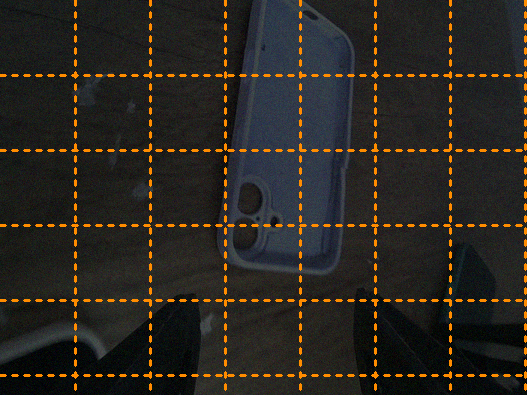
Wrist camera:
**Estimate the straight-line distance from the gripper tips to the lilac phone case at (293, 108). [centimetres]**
12.8cm.

